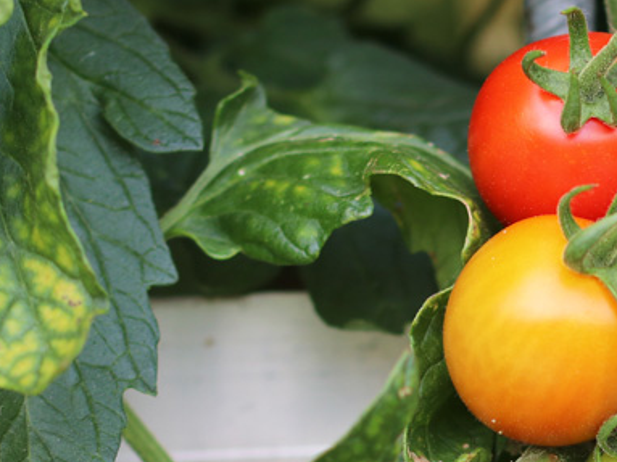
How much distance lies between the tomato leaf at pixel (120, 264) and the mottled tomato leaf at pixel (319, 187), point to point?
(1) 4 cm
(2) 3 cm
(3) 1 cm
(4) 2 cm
1

